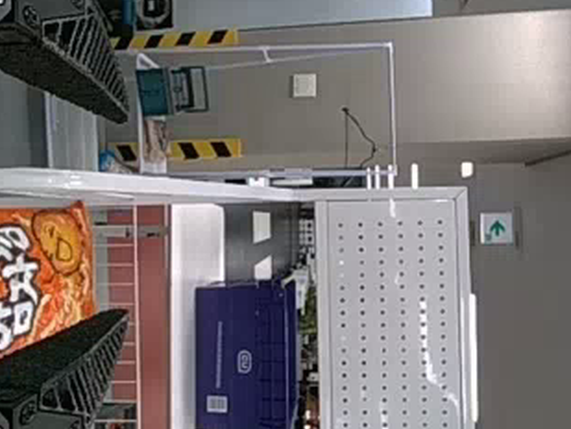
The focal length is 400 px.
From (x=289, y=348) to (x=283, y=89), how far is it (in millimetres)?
1395

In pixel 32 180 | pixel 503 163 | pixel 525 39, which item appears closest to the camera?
pixel 32 180

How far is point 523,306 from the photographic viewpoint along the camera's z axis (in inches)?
113.09

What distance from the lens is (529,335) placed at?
277.7 cm

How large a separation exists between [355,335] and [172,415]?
0.994 m

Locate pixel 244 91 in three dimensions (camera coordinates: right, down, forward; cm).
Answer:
(-22.9, -69.4, 225.8)

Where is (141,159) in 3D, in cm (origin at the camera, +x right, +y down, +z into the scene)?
(-62.0, -23.4, 171.9)

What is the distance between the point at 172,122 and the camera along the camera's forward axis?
2.324m

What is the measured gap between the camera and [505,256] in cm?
302.9

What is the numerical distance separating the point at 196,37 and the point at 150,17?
12.23 inches

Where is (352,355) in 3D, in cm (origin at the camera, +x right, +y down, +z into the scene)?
(8.5, 18.0, 50.8)

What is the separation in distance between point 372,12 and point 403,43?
0.946 feet

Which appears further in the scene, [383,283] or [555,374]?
[555,374]

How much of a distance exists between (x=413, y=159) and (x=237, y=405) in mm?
1881

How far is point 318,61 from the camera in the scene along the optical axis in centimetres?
220.5

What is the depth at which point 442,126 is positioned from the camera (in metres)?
2.117

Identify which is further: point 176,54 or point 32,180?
point 176,54

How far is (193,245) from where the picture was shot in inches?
57.04

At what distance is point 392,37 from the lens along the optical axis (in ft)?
7.083

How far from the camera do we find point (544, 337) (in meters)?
2.610

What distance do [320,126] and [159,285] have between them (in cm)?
122.8

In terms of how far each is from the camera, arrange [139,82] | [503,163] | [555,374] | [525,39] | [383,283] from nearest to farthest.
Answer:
[383,283] → [139,82] → [525,39] → [555,374] → [503,163]

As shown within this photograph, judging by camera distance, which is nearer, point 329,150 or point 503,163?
point 329,150
